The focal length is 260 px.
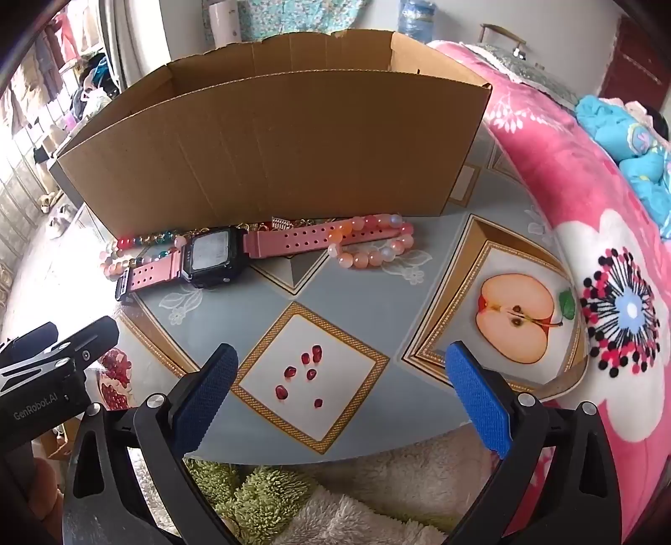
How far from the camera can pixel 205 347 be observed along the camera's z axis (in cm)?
14.9

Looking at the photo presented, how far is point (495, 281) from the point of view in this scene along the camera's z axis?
173 millimetres

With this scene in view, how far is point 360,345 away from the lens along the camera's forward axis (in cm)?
15.3

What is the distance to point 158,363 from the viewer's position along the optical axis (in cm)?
14.0

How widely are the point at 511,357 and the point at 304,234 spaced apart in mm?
175

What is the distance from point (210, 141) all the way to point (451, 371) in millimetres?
184

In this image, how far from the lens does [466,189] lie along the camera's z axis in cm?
22.2

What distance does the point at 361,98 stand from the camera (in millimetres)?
114

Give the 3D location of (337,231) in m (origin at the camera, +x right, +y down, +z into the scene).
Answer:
(-0.004, -0.033, 0.186)

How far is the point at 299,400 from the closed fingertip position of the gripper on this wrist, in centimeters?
4.5

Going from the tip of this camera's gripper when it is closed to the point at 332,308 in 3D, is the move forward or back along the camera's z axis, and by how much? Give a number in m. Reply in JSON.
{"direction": "forward", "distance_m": 0.035}

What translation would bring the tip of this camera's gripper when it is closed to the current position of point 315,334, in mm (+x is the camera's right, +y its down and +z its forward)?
(-18, 0, 26)

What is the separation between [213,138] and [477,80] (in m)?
0.164

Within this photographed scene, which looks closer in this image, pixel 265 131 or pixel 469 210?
pixel 265 131

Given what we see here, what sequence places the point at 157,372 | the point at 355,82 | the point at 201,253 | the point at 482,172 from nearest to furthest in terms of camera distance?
1. the point at 355,82
2. the point at 157,372
3. the point at 201,253
4. the point at 482,172

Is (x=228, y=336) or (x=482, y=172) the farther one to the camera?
(x=482, y=172)

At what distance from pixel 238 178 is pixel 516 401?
19.4cm

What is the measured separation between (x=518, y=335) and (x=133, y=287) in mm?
304

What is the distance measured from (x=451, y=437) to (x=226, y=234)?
0.696 ft

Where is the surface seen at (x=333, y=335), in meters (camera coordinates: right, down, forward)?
(-0.006, 0.037, 0.155)

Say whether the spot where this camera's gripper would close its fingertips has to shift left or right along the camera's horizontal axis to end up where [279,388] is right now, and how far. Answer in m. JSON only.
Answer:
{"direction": "left", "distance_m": 0.038}

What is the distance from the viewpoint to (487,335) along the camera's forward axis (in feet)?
0.502

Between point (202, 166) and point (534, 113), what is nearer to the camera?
point (202, 166)

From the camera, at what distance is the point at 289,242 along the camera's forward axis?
0.186 meters

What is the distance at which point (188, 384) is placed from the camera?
7.6 cm

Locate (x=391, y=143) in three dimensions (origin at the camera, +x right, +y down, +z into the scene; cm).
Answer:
(3.1, -8.2, 14.3)

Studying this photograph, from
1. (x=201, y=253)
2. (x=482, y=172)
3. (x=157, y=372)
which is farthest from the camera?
(x=482, y=172)
